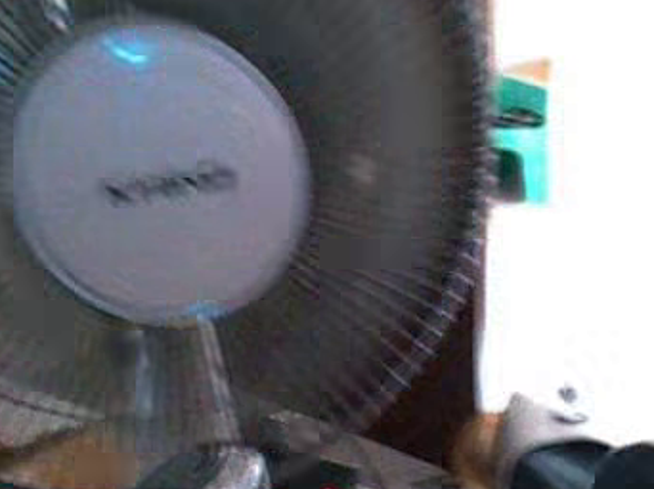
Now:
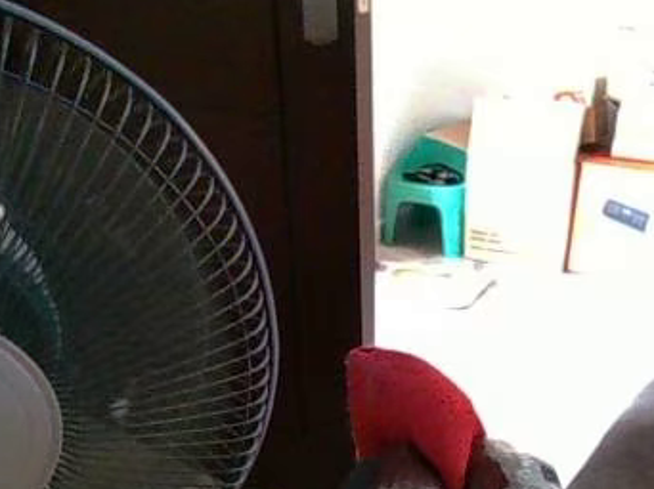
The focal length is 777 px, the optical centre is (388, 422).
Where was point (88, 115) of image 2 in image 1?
out of view
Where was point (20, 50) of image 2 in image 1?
out of view
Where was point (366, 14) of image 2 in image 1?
out of view
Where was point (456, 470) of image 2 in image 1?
on the gripper
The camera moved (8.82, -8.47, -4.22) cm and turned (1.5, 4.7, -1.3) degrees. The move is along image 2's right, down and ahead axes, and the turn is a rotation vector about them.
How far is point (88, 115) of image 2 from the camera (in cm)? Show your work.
In image 1: out of view, so can't triangulate
Estimated depth ≈ 36.2 cm
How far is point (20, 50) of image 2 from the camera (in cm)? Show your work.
In image 1: out of view, so can't triangulate
Estimated depth ≈ 34.2 cm
